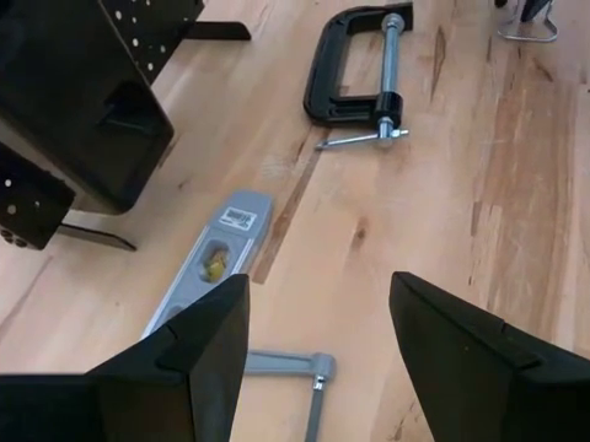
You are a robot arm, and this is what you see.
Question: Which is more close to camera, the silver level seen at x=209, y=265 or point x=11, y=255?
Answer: The silver level seen at x=209, y=265.

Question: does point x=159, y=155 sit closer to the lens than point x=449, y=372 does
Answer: No.

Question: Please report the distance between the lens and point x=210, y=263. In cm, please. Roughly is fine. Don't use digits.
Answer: Twenty-seven centimetres.

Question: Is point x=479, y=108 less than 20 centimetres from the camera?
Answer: No.

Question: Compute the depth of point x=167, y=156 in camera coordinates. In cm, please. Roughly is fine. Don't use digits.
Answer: Thirty-five centimetres.

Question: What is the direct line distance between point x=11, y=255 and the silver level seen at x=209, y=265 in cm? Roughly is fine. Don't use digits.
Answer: Eighteen centimetres.

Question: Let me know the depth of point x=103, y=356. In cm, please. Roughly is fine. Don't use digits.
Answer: Twenty-six centimetres.

